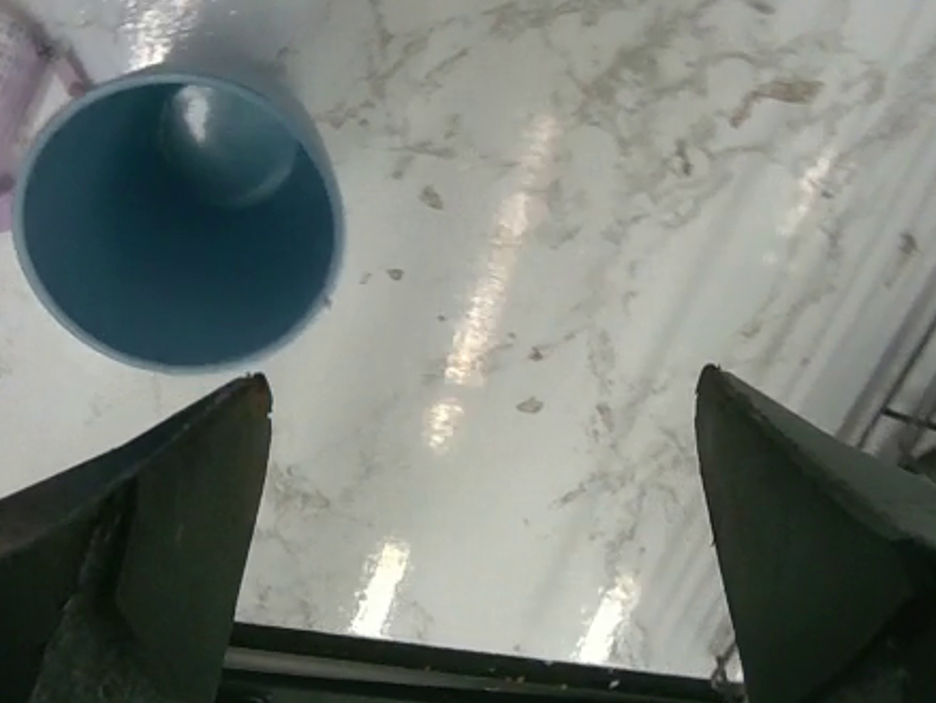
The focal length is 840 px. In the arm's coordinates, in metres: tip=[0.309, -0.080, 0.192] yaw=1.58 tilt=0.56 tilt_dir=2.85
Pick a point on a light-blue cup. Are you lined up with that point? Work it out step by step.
Light-blue cup: pixel (176, 199)
Spot straight below the gripper: (397, 179)
Error right in the image ~ -0.078 m
Error up in the image ~ -0.001 m
Image right, in the arm's axes = (cos(yaw), sin(yaw)) = (cos(1.58), sin(1.58)) = (-0.009, 1.000)
Image up, in the arm's axes = (-sin(yaw), cos(yaw)) = (-1.000, -0.009)
Move = error right * image right + error up * image up = -0.078 * (-0.009, 1.000) + (-0.001) * (-1.000, -0.009) = (0.002, -0.078) m
Target = tip + move = (0.309, -0.080) + (0.002, -0.078) = (0.311, -0.158) m
Distance to move = sqrt(0.002**2 + (-0.078)**2) = 0.078 m
Lined up (within 0.02 m)? 0.078 >= 0.02, so no
